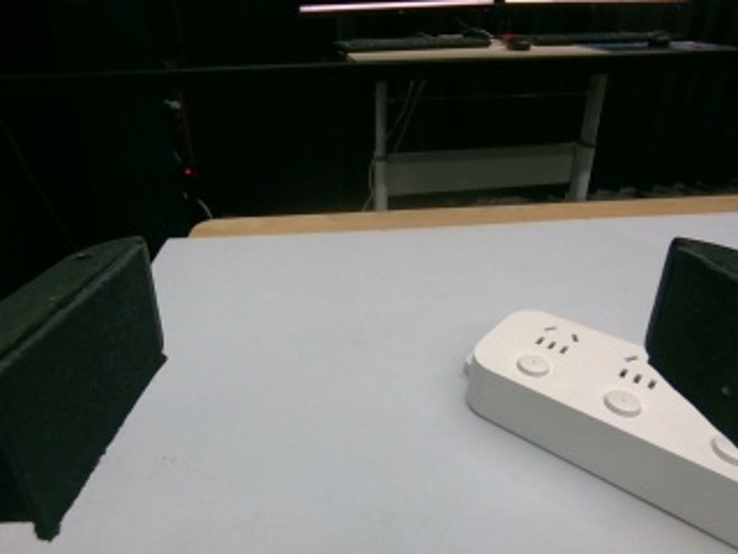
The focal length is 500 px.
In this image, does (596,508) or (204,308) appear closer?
(596,508)

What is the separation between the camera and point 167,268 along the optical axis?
42.5 cm

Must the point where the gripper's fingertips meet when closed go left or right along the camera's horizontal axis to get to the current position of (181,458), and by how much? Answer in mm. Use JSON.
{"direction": "left", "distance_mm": 100}

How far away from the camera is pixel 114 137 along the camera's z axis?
4.350ft

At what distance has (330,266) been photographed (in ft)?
1.396

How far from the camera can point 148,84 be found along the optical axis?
108.3 centimetres

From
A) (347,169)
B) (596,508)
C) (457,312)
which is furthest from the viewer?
(347,169)

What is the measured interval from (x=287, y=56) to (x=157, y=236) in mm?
857

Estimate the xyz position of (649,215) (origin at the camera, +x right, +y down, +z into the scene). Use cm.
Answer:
(31.7, -6.9, 56.4)

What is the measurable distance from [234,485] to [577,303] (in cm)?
26.5

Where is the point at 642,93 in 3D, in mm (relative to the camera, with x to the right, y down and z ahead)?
(1320, -886, 2407)

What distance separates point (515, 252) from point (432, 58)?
916 mm

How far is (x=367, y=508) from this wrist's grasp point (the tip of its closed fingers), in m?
0.141

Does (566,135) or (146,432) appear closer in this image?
(146,432)

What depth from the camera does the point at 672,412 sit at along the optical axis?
0.221m

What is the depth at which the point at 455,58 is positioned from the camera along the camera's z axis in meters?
1.206

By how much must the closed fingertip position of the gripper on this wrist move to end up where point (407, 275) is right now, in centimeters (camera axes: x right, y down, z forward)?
(2.1, -0.3, 29.4)

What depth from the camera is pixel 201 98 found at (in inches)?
77.47

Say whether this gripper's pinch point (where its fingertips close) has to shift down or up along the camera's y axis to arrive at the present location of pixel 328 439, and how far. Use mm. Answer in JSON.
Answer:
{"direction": "down", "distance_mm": 79}

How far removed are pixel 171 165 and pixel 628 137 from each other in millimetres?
2175

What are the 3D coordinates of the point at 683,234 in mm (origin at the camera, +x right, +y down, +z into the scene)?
(297, -40, 470)

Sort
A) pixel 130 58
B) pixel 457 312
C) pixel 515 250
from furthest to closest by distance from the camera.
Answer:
1. pixel 130 58
2. pixel 515 250
3. pixel 457 312

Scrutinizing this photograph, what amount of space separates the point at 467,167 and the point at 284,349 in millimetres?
1732

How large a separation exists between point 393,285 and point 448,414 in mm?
146

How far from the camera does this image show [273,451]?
24.3cm

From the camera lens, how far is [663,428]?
21.2cm
